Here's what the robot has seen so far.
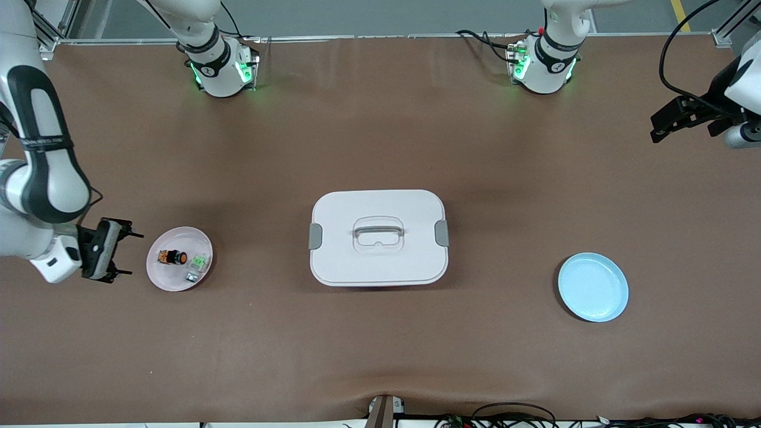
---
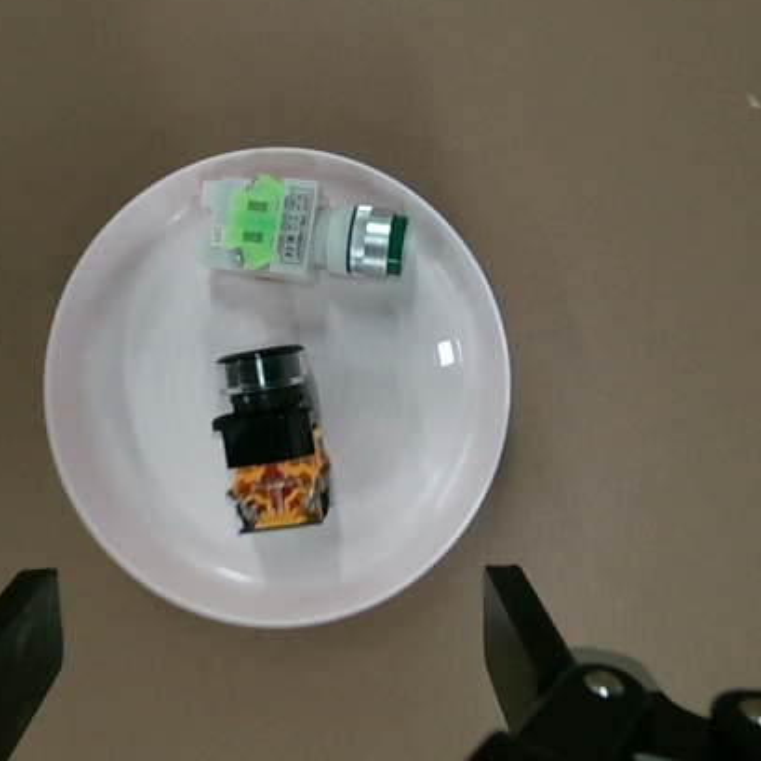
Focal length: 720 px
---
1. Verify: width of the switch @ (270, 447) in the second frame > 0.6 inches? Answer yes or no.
Yes
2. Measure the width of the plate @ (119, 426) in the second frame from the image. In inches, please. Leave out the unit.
7.3
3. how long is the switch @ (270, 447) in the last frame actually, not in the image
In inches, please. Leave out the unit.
2.6
